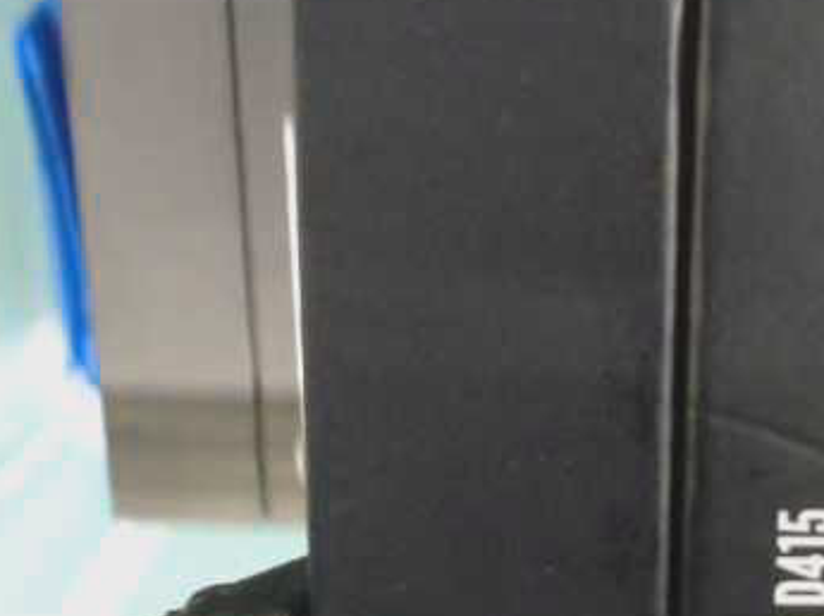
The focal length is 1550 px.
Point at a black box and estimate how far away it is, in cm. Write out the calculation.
Position in the image: (488, 70)
Endpoints: (309, 479), (667, 479)
Size in pixels = 667 - 309 = 358 px
True size: about 2.8 cm
Distance = focal length * true size / size in pixels = 1550 * 2.8 / 358 = 12.1 cm
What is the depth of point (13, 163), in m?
0.35
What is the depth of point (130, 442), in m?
0.31
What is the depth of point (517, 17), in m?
0.11
